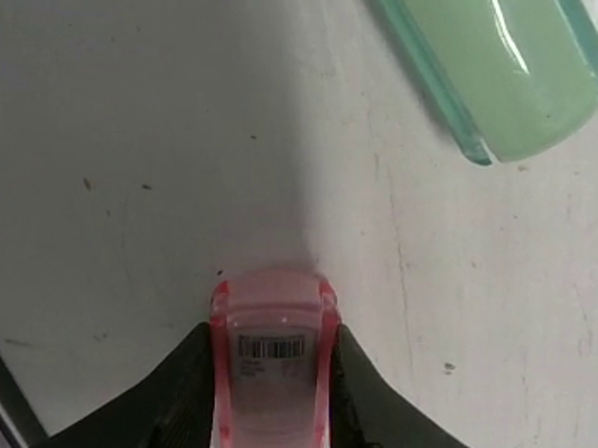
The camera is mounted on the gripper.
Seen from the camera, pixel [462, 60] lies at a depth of 0.105 m.
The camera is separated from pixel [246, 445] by 0.143 m.
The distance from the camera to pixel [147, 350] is 0.150 m.
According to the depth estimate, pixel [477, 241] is 0.135 m from the camera.
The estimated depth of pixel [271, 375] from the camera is 0.134 m.
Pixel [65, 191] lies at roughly 0.129 m from the camera.
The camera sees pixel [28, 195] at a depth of 0.130 m.
